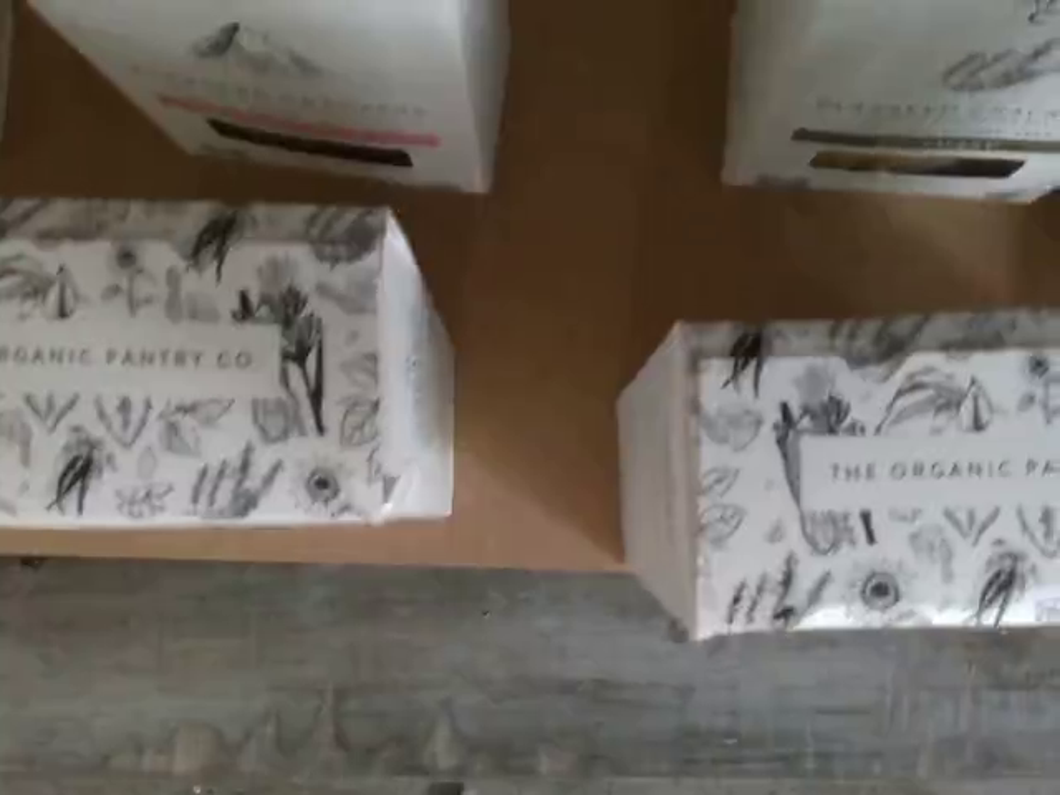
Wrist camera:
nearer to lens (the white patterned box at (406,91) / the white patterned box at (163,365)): the white patterned box at (163,365)
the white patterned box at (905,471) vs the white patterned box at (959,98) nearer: the white patterned box at (905,471)
